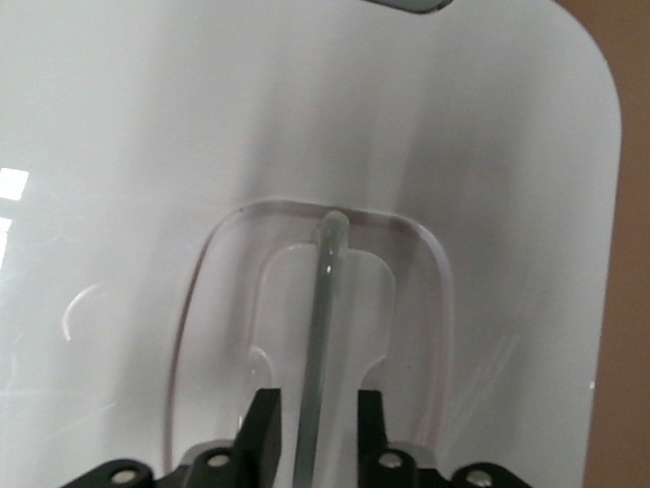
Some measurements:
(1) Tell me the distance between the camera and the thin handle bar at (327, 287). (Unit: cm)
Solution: I'd say 20.0 centimetres.
